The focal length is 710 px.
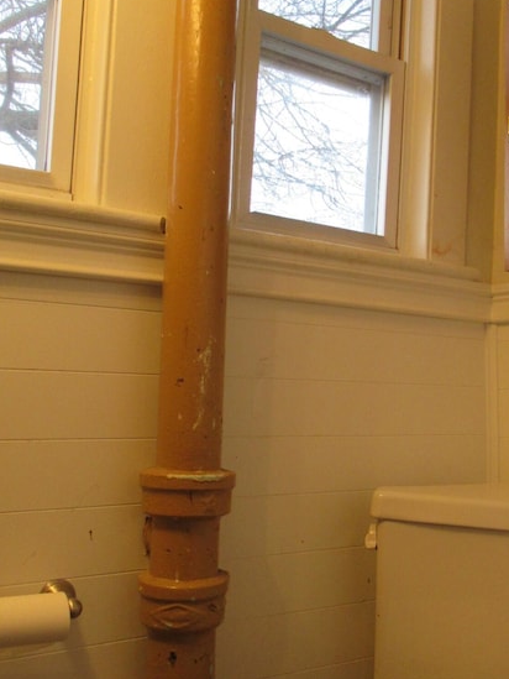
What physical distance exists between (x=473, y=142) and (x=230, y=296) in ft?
2.68

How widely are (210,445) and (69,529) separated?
0.91ft

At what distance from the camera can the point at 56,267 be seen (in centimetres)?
121

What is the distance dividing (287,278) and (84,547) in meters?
0.64

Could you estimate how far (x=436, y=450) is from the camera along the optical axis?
5.40 ft

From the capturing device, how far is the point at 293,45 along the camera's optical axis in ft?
5.23

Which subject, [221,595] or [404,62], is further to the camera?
[404,62]

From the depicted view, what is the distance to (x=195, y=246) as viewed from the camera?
4.01ft

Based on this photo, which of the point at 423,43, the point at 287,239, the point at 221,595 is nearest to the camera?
the point at 221,595

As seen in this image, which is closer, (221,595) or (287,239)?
(221,595)

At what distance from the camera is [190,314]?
122 centimetres

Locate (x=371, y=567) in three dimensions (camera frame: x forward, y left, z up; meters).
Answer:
(1.53, -0.26, -0.50)

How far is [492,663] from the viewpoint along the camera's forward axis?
50.8 inches

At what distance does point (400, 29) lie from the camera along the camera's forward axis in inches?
68.9

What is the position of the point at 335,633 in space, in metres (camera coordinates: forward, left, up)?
(1.48, -0.17, -0.61)

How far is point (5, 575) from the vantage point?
1.17 m

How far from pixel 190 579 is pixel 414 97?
1232 mm

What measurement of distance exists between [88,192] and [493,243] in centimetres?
102

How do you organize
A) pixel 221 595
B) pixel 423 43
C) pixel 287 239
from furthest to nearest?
pixel 423 43 > pixel 287 239 > pixel 221 595

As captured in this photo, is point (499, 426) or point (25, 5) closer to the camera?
point (25, 5)

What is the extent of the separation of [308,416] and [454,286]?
1.65 feet

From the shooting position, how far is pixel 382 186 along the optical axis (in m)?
1.71

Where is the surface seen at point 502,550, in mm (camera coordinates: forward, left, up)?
(1306, -465, -396)
